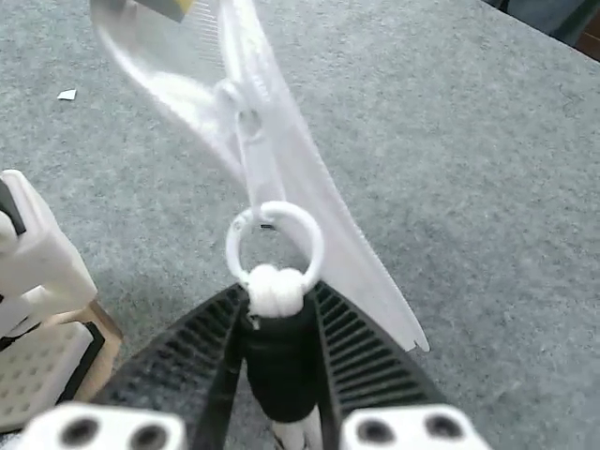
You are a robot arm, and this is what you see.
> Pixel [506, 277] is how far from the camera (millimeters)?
Somewhere near 301 millimeters.
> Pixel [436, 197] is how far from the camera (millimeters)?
Somewhere near 336 millimeters.
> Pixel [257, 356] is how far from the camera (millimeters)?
Somewhere near 113 millimeters.
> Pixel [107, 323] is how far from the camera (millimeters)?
Somewhere near 278 millimeters.
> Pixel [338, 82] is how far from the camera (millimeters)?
Somewhere near 408 millimeters.
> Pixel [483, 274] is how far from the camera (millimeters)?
Somewhere near 302 millimeters.
